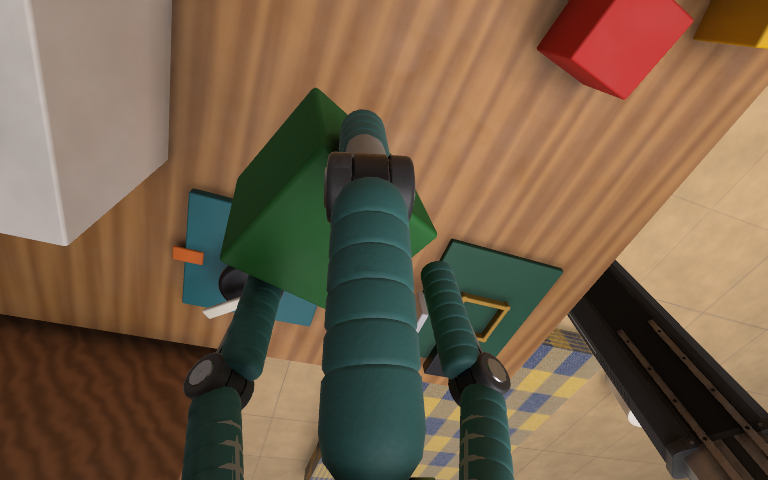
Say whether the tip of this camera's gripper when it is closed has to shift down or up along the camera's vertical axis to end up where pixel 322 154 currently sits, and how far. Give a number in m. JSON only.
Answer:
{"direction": "up", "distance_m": 0.026}

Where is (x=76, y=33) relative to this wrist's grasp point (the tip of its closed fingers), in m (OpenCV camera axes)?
(-0.132, -0.097, 0.033)

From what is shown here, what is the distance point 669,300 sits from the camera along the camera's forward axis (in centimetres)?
163.4

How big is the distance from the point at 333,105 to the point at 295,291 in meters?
0.074

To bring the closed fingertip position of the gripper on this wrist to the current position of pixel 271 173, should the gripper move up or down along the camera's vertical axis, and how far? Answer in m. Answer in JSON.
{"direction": "up", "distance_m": 0.025}

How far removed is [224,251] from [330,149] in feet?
0.165

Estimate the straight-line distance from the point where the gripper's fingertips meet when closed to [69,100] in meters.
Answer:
0.162

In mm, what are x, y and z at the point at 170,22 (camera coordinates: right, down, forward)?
(-148, -151, 247)

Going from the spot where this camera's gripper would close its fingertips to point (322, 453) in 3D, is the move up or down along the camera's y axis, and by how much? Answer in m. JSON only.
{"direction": "down", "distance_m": 0.024}

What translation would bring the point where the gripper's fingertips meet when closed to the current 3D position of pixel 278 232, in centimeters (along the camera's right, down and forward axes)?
(-2.4, -0.5, -1.6)

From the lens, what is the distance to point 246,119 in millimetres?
290

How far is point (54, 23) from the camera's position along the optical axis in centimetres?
15.0

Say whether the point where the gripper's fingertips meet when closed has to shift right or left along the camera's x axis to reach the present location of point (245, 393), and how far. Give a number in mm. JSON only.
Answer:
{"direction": "left", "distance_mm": 33}

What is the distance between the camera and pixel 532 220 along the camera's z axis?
36.4 centimetres

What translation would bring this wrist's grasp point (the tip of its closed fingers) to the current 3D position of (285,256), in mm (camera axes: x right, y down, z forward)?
(-24, 3, -9)

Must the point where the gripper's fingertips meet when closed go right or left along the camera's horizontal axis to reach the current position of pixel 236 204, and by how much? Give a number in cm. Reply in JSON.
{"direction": "left", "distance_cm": 4.6}

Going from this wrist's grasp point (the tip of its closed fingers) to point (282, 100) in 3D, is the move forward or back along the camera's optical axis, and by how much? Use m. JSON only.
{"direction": "forward", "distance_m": 0.153}

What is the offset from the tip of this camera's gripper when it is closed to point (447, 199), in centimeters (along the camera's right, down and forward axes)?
(7.1, -4.1, 21.3)

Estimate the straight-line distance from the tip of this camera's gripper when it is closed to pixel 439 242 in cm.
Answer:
25.0

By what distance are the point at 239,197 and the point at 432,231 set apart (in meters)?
0.075
